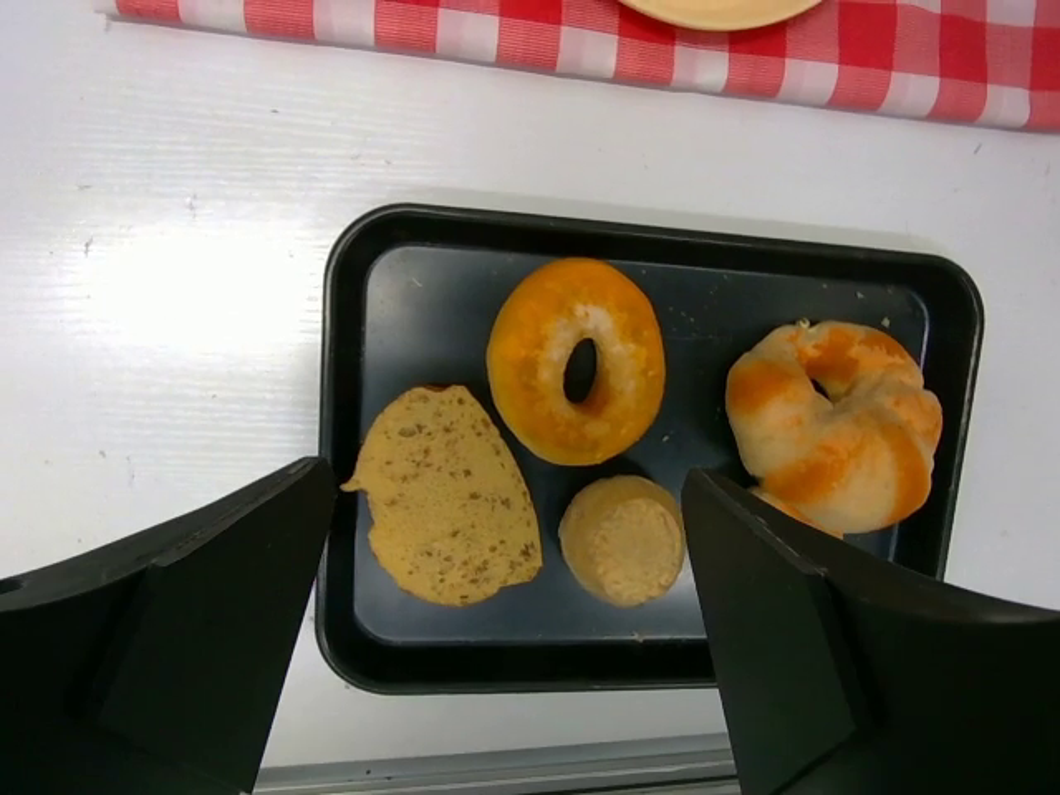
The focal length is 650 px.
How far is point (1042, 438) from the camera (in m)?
0.390
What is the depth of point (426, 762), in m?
0.362
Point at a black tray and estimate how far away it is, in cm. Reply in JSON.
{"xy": [421, 277], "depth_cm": 32.1}
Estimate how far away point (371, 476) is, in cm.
31.0
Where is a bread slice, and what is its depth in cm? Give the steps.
Location: (454, 534)
Opposite edges: (394, 401), (487, 597)
Size in the image = √((487 − 394)² + (597 − 401)²) = 217 px
Actual size ≈ 10.8 cm
Distance from the camera = focal length × actual size ÷ size in the image = 650 × 10.8 ÷ 217 = 32.4 cm
